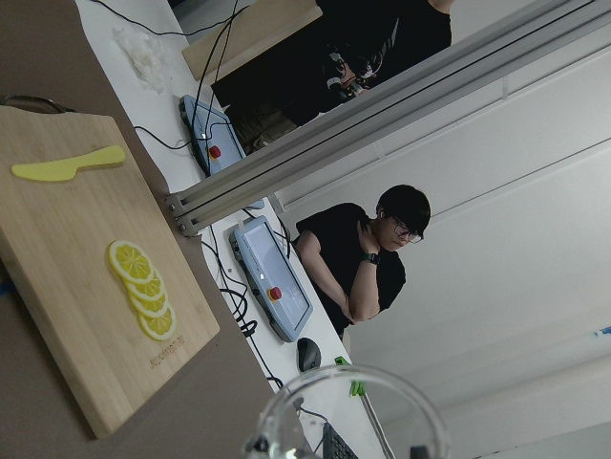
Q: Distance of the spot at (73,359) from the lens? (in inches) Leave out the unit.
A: 15.4
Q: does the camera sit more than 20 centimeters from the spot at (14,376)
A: Yep
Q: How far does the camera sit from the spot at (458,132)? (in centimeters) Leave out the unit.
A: 234.0
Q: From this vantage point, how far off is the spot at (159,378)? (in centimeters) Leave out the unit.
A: 47.3
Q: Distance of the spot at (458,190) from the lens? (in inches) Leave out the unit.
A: 94.8
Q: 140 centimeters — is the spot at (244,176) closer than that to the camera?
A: Yep
